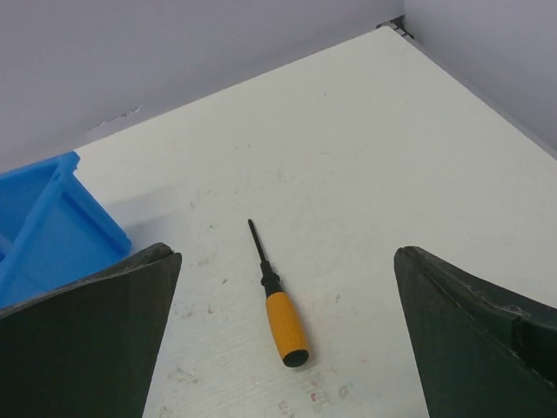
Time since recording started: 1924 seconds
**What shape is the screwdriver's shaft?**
The shaft is long, thin and straight.

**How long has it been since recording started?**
It has been 1924 seconds since recording started.

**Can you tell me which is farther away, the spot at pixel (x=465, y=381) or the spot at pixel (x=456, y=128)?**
the spot at pixel (x=456, y=128)

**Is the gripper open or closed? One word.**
Open

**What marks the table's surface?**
Small specks and faint smudges

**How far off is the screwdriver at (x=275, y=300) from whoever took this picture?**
28.8 cm

